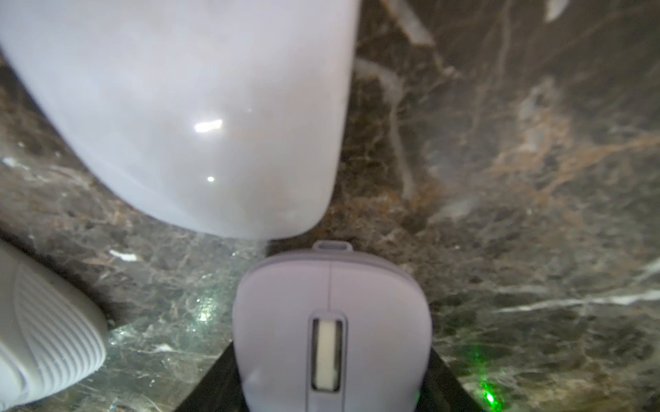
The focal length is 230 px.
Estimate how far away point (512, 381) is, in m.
0.11
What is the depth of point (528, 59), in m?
0.05
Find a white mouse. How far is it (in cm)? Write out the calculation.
Position in the image: (333, 316)
Edge pixels: (232, 326), (431, 326)
Size in pixels = 431 - 232 = 199 px
Physical size ~ 5.5 cm
Distance from the camera = focal length * physical size / size in pixels = 230 * 5.5 / 199 = 6.4 cm
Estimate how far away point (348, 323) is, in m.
0.06
